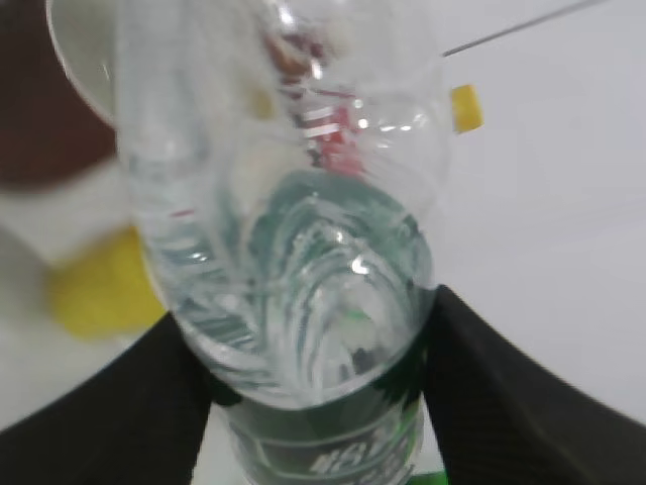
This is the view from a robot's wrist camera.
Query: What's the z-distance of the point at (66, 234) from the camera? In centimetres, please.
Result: 24.7 centimetres or so.
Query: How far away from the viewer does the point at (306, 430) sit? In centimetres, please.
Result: Roughly 8.7 centimetres from the viewpoint.
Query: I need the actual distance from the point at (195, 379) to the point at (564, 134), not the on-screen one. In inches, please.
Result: Just about 14.9 inches.
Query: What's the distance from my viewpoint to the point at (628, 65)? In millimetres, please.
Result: Looks like 383 millimetres.
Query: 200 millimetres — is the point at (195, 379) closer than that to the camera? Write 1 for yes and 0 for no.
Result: 1
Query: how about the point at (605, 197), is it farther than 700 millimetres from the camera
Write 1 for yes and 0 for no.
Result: 0
